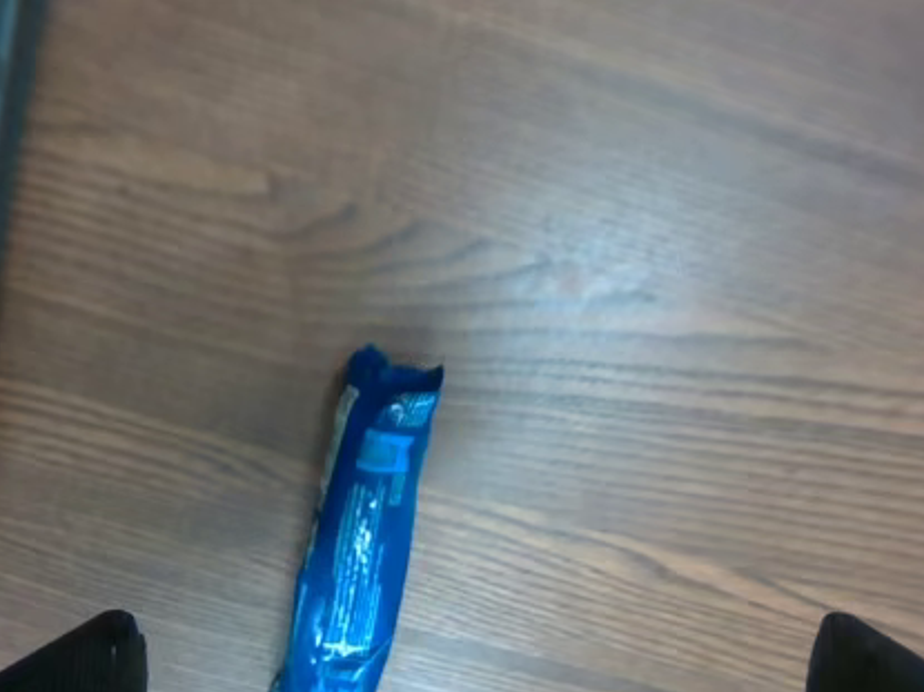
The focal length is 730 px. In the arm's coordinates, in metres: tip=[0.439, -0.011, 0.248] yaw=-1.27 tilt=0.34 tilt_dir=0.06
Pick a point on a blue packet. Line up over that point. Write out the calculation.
Blue packet: at (357, 559)
Spot straight below the gripper: (421, 415)
Error right in the image: about -0.027 m
Error up in the image: about -0.064 m
Image right, in the arm's axes = (cos(yaw), sin(yaw)) = (cos(-1.27), sin(-1.27)) = (0.296, -0.955)
Image up, in the arm's axes = (-sin(yaw), cos(yaw)) = (0.955, 0.296)
Move = error right * image right + error up * image up = -0.027 * (0.296, -0.955) + (-0.064) * (0.955, 0.296) = (-0.069, 0.007) m
Goal = tip + move = (0.439, -0.011) + (-0.069, 0.007) = (0.370, -0.004) m
Length of the move = sqrt((-0.069)^2 + 0.007^2) = 0.069 m
Lined up already (within 0.02 m)? 0.069 >= 0.02, so no
